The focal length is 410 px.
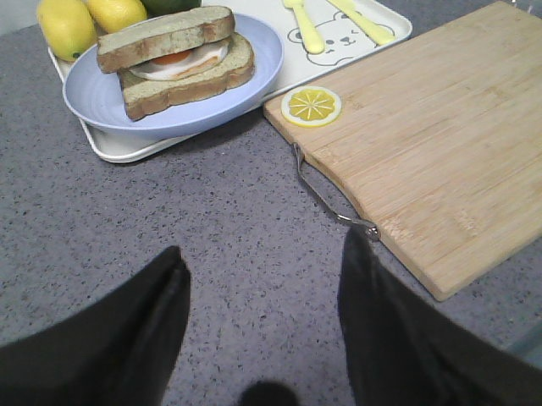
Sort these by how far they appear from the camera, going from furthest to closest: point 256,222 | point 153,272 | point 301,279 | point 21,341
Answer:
point 256,222
point 301,279
point 153,272
point 21,341

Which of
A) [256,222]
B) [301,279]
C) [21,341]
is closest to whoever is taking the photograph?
[21,341]

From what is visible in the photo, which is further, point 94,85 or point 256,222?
point 94,85

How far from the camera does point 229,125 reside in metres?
0.418

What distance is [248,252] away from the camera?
12.54 inches

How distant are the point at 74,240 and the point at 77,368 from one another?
30.7 centimetres

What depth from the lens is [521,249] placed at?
0.296 meters

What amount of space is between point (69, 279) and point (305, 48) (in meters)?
0.347

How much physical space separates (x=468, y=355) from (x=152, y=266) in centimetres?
7.0

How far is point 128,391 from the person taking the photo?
7.8cm

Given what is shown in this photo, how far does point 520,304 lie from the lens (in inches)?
10.80

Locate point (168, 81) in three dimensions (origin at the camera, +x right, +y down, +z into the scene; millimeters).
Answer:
(-103, -102, 412)

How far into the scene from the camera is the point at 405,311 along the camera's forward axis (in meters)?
0.084

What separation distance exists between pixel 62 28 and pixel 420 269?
448 millimetres

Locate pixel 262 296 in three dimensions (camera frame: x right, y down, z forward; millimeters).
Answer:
(-7, 80, 295)

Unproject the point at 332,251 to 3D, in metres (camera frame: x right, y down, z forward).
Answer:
(0.046, 0.051, 0.312)

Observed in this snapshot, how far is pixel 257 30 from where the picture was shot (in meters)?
0.471

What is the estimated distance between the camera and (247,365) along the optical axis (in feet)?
0.870

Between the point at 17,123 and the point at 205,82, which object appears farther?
the point at 17,123

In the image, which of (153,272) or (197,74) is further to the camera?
(197,74)

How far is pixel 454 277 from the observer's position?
0.275 m

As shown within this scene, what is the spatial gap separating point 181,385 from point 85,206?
180 mm
